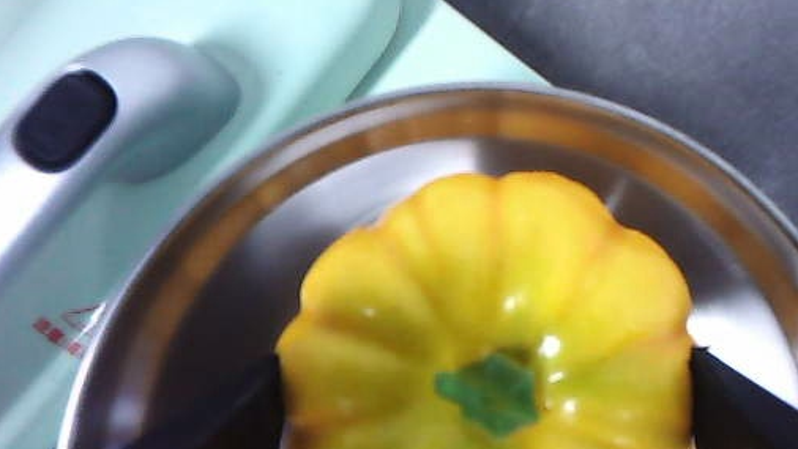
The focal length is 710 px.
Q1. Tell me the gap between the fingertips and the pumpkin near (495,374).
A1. The pumpkin near (495,374) is located 2.1 cm from the end effector's fingertips.

